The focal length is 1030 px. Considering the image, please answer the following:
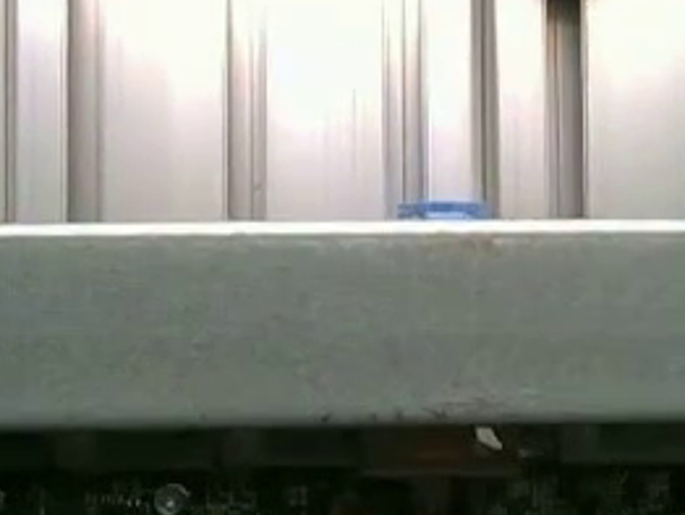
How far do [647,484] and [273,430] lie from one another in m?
0.163

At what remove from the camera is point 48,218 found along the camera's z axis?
0.854ft

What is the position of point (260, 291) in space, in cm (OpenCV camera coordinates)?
(-0.7, 0.3, 8.5)

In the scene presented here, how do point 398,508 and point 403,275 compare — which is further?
point 398,508

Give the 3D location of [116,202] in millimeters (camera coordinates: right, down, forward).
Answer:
(-55, -13, 260)

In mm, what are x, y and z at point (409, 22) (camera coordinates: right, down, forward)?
(17, -57, 264)

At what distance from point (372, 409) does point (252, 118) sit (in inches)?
7.33

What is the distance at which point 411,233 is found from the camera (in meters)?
0.085

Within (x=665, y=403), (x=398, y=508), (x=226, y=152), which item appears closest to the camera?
(x=665, y=403)

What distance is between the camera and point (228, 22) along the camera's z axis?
0.872 feet

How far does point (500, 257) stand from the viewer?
8.4 centimetres

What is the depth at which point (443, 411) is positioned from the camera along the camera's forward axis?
8.3cm

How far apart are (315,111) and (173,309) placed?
181 mm

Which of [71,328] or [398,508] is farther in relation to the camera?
[398,508]

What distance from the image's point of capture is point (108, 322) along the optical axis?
0.085 meters

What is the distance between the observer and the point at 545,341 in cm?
8.3

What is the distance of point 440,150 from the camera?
0.847ft

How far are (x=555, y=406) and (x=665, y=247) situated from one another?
1.6cm

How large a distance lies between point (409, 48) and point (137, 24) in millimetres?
67

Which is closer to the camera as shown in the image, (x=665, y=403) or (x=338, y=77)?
(x=665, y=403)

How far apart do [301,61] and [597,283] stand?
0.189 meters

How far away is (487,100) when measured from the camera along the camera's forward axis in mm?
261

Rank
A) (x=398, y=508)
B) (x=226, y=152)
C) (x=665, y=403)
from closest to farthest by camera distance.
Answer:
(x=665, y=403)
(x=398, y=508)
(x=226, y=152)
